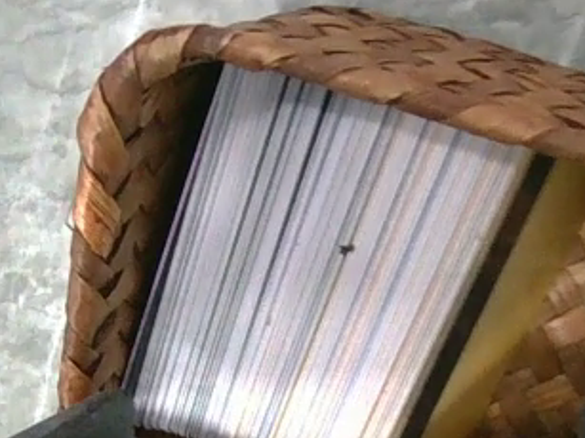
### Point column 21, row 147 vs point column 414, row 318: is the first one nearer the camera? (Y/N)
N.

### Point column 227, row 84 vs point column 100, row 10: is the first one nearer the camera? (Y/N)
Y.

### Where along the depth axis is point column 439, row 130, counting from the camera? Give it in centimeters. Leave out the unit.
14.4

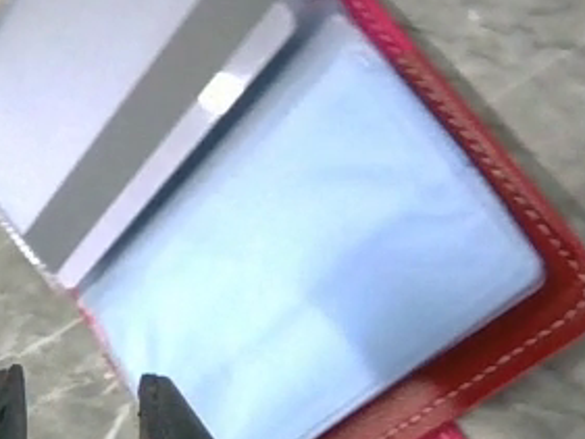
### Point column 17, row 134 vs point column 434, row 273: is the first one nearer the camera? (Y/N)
N.

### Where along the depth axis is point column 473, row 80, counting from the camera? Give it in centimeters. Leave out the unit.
17.4

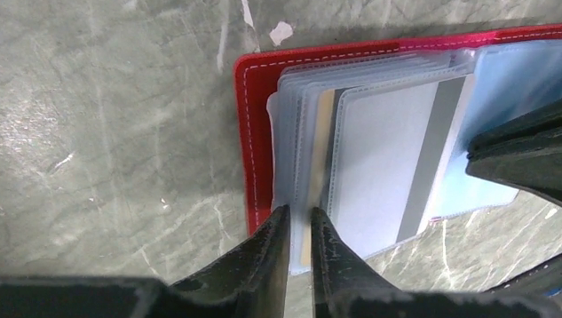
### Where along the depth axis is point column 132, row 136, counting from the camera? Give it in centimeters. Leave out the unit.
12.7

